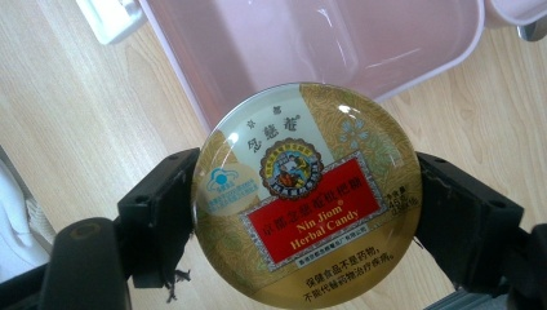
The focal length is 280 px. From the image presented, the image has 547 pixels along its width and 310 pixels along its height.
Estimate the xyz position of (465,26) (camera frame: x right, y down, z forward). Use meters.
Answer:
(0.104, -0.069, 0.151)

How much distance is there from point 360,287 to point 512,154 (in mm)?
340

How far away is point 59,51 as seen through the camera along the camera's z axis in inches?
8.85

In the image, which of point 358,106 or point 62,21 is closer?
point 358,106

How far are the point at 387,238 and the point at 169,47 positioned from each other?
0.112m

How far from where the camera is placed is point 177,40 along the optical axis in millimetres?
233

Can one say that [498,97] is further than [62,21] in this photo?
Yes

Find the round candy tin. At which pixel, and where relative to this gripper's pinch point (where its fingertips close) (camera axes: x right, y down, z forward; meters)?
[306, 194], offset (0.000, 0.004, -0.036)

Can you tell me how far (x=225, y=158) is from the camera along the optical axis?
75 mm

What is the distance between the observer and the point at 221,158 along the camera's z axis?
0.247 ft

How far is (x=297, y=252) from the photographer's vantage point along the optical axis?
0.079 meters

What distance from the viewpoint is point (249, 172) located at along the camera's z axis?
76mm

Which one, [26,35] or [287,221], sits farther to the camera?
[26,35]

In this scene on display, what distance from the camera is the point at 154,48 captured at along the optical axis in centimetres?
23.7

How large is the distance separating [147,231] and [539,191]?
1.417ft

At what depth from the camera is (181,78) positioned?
0.404ft

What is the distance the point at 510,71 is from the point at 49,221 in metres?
0.476

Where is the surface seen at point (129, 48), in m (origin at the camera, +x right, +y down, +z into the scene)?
(-0.120, -0.089, 0.234)
